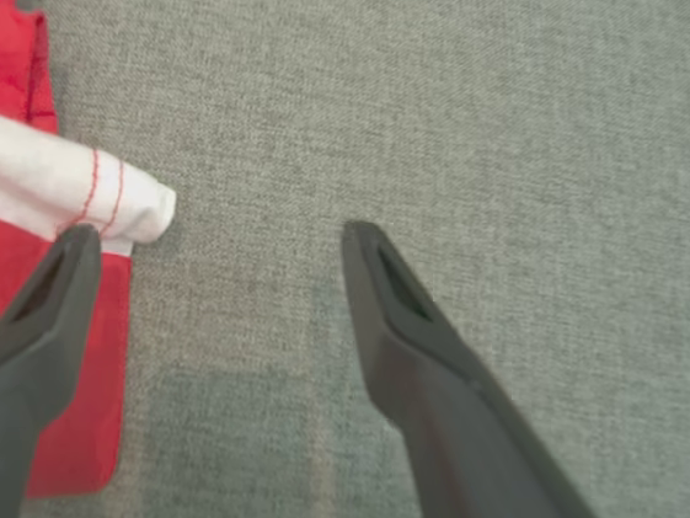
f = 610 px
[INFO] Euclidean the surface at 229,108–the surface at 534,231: 80 millimeters
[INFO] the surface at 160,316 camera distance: 129 millimeters
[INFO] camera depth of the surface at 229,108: 145 millimeters
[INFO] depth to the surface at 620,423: 158 millimeters
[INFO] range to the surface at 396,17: 167 millimeters
